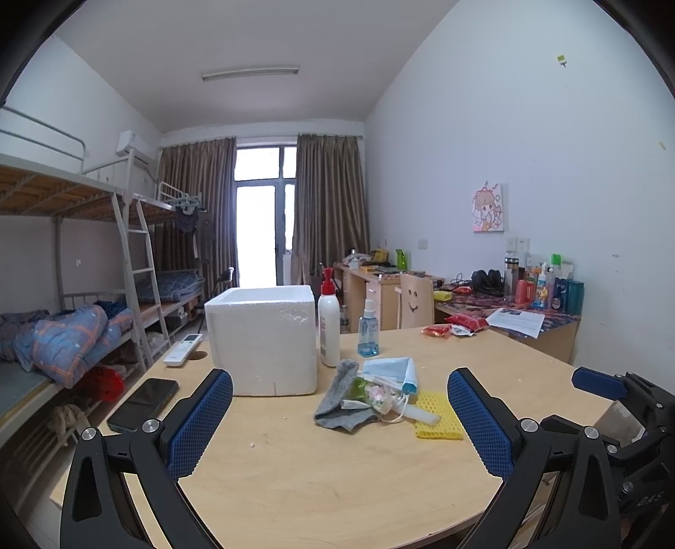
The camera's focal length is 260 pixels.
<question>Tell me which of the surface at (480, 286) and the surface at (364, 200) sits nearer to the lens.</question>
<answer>surface at (480, 286)</answer>
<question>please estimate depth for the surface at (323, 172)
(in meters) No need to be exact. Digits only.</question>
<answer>3.6</answer>
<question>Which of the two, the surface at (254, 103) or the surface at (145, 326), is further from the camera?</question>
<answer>surface at (254, 103)</answer>
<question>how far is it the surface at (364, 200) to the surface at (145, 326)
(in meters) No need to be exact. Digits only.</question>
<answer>3.3</answer>
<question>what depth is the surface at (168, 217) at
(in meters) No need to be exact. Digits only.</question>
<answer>2.6</answer>
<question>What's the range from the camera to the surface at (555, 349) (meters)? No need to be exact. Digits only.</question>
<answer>0.7</answer>
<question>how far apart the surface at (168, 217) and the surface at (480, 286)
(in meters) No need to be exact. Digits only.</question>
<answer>3.3</answer>
